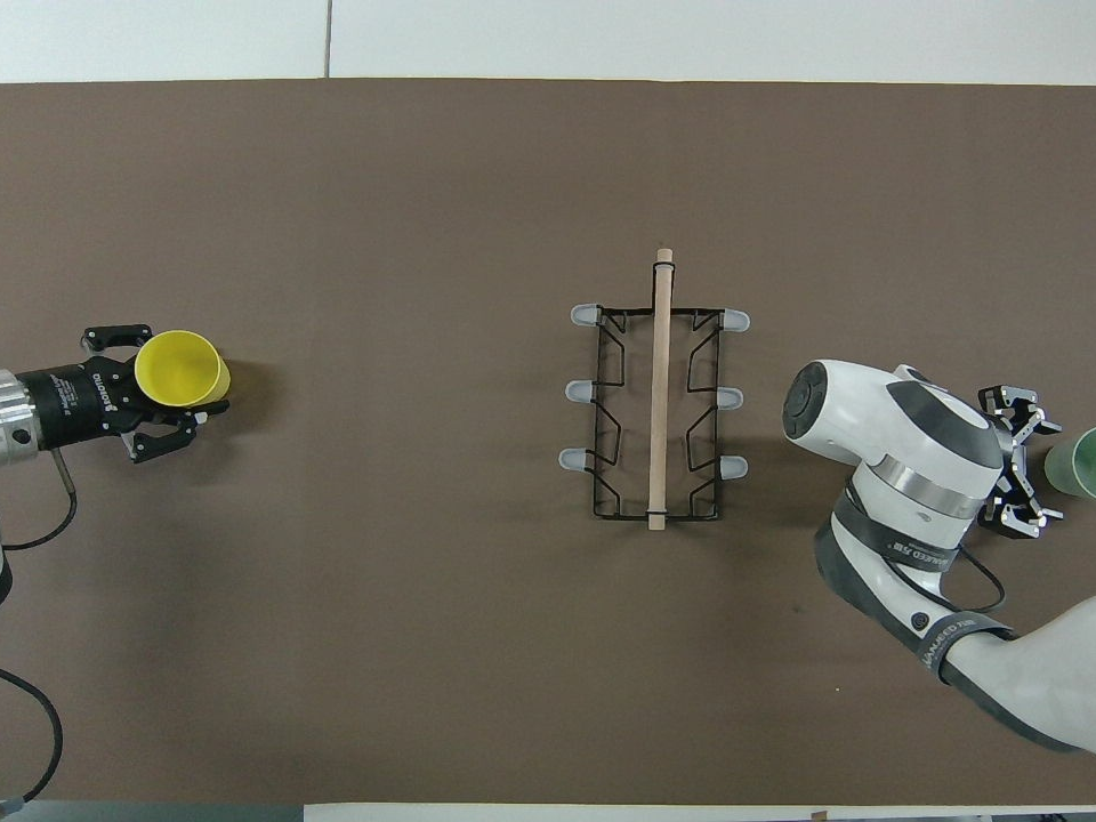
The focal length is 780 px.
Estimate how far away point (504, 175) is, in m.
0.89
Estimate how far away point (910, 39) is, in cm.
91.2
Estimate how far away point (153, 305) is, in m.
0.88
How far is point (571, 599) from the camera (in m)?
0.84
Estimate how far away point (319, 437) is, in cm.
84.9
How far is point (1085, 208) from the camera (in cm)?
88.3
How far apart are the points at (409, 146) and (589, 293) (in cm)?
26.8
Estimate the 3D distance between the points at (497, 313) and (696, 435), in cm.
26.1
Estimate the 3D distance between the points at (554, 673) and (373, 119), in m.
0.65
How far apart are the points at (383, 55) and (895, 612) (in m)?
0.82
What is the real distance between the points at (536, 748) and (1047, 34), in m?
0.98
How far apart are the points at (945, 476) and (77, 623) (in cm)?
88.9
